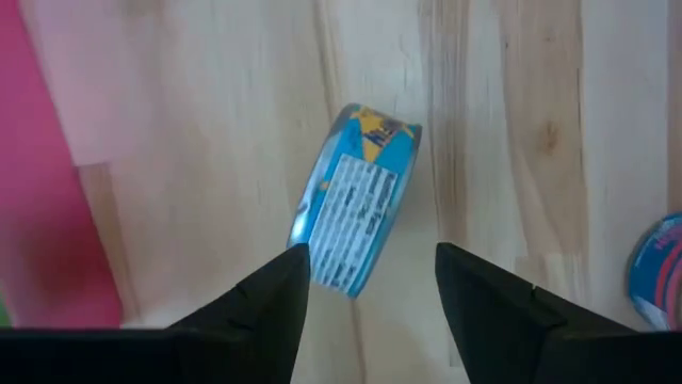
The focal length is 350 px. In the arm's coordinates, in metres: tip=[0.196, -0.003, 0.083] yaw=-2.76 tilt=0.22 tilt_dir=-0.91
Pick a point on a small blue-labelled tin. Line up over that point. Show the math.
Small blue-labelled tin: pixel (357, 203)
Spot straight below the gripper: (374, 242)
Error right in the image ≈ -0.006 m
Error up in the image ≈ 0.013 m
Image right, in the arm's axes = (cos(yaw), sin(yaw)) = (cos(-2.76), sin(-2.76)) = (-0.928, -0.372)
Image up, in the arm's axes = (-sin(yaw), cos(yaw)) = (0.372, -0.928)
Move = error right × image right + error up × image up = -0.006 × (-0.928, -0.372) + 0.013 × (0.372, -0.928) = (0.010, -0.010) m
Target = tip + move = (0.196, -0.003) + (0.010, -0.010) = (0.206, -0.013) m
Distance to move = √(0.010² + (-0.010)²) = 0.014 m
Lined up before the move (within 0.02 m)? 0.014 < 0.02, so yes
